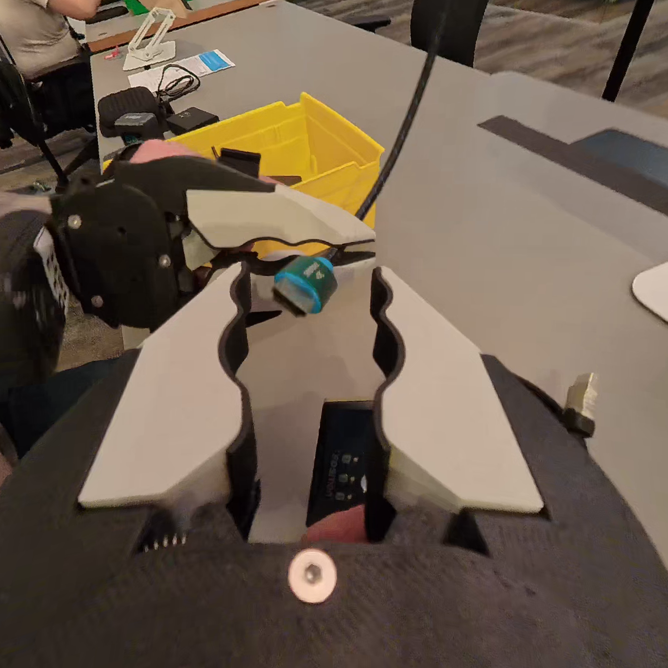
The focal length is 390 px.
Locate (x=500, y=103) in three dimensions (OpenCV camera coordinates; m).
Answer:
(0.272, -0.385, 0.638)

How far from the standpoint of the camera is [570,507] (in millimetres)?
66

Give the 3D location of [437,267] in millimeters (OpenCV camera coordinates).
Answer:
(109, -75, 422)

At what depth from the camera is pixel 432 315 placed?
10.8cm

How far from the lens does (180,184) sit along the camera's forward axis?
168mm

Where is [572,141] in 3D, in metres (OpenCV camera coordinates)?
(0.324, -0.268, 0.539)

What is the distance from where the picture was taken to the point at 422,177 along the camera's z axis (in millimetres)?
532

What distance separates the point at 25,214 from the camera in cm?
17.2

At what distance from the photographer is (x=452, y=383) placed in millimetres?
87

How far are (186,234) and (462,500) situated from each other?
17.5 cm

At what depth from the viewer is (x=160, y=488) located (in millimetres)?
64

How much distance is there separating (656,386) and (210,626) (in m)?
0.371

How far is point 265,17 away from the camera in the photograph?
126.9 centimetres

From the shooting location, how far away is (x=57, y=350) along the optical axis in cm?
14.0
